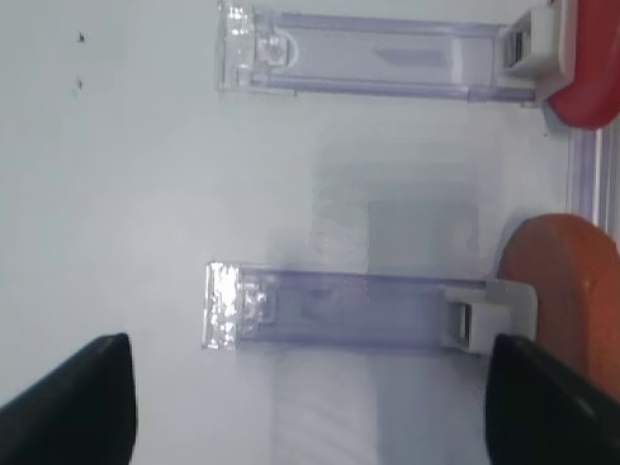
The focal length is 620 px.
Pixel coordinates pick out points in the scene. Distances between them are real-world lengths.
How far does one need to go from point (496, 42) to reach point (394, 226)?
95 millimetres

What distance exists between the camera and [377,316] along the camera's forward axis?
28.3 centimetres

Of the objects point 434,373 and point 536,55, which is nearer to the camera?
point 536,55

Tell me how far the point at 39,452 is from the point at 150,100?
0.220 meters

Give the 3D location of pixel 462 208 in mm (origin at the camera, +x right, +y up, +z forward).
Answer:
(70, 11, 285)

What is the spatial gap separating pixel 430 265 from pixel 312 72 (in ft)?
0.338

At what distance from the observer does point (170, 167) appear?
0.280 meters

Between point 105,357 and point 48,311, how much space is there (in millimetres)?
194

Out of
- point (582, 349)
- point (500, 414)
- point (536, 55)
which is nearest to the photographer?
point (500, 414)

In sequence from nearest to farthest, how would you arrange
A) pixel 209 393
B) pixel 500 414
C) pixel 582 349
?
pixel 500 414
pixel 582 349
pixel 209 393

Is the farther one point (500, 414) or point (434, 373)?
point (434, 373)

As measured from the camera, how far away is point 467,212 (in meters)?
0.285

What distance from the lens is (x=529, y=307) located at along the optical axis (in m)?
0.229

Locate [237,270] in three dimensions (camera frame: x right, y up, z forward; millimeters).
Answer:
(-33, -17, 282)

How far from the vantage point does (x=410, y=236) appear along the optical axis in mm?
284

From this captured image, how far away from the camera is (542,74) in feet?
0.849

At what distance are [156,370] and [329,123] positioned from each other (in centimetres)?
13.6

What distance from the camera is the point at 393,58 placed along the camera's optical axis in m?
0.283

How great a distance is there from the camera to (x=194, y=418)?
282 mm

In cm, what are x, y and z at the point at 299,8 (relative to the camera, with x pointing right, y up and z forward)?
(-0.5, 10.2, 28.1)

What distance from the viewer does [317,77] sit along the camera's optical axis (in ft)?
0.924

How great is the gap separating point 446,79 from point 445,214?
0.203 ft

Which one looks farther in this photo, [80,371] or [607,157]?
[607,157]
